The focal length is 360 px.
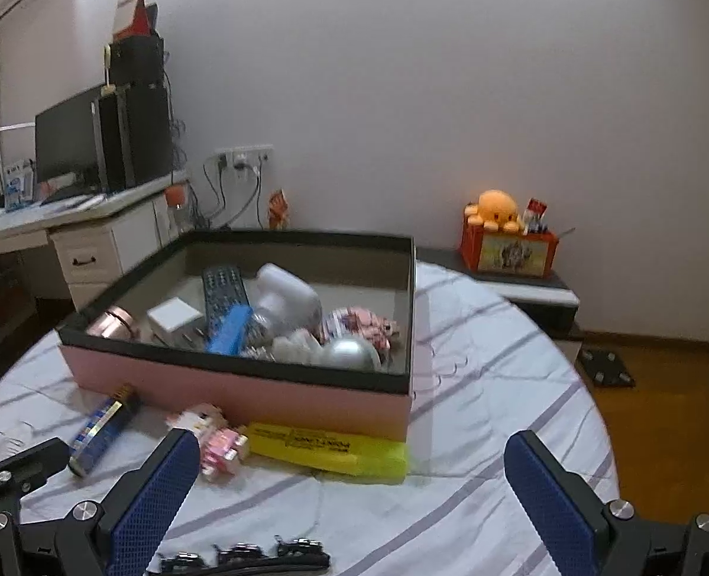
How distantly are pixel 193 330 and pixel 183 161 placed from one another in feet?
4.239

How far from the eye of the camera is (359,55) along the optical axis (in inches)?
43.39

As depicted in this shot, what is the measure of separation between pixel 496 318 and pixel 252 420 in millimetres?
250

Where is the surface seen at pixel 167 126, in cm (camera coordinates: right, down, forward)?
(-70.1, -63.7, 116.3)

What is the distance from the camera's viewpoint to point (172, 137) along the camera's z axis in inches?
49.89

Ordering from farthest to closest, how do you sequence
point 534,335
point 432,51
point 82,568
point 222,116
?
point 222,116 → point 432,51 → point 534,335 → point 82,568

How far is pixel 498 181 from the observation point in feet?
4.126

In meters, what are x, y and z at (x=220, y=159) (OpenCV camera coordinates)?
(-0.514, -0.511, 1.301)

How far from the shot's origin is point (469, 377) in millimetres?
264

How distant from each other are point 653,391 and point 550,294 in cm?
80.6

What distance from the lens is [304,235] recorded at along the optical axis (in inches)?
15.70

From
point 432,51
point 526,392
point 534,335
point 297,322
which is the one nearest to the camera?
point 526,392

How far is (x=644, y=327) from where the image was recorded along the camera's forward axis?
143.0 centimetres

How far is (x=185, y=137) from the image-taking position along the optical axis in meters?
1.267

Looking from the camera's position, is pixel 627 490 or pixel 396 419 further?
pixel 627 490

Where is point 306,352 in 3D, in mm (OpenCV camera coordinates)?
(-29, 38, 214)

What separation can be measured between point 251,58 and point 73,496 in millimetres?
1399

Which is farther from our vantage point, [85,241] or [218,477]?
[85,241]

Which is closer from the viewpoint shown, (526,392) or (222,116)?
(526,392)

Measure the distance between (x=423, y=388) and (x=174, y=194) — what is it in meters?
1.124

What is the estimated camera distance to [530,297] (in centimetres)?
105.0

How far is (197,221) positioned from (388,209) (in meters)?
0.774

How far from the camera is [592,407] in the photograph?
228mm
